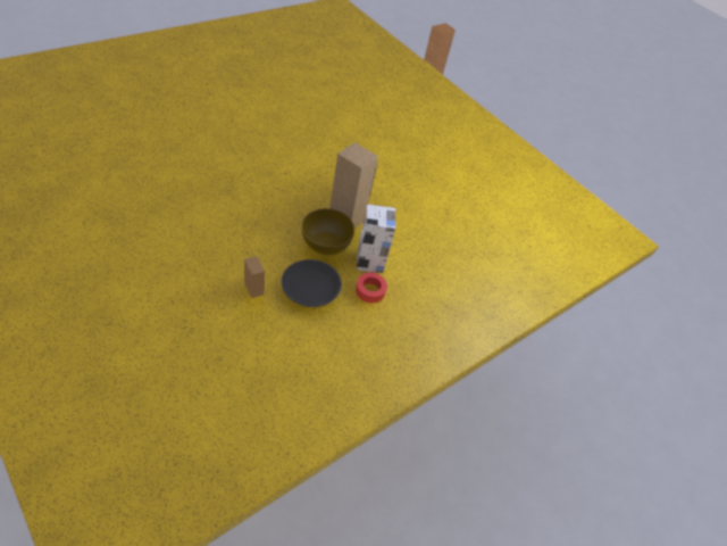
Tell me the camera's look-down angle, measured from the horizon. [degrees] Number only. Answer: 49
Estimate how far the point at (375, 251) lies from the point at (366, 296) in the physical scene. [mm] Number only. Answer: 78
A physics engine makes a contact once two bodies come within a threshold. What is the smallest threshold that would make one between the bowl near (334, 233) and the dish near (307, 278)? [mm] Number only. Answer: 15
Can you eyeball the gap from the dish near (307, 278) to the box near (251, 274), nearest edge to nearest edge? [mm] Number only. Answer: 29
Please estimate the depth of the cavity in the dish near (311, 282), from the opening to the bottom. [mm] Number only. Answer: 11
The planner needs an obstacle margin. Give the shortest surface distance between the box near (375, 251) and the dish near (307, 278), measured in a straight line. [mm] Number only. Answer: 41
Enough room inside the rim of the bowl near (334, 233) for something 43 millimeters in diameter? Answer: Yep
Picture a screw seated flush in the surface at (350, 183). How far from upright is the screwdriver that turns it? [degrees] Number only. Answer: 90
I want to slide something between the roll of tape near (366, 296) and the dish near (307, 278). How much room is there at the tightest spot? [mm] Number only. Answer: 25
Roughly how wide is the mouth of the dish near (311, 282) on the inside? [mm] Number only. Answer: 93
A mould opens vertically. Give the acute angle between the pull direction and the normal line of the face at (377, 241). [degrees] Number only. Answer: 90
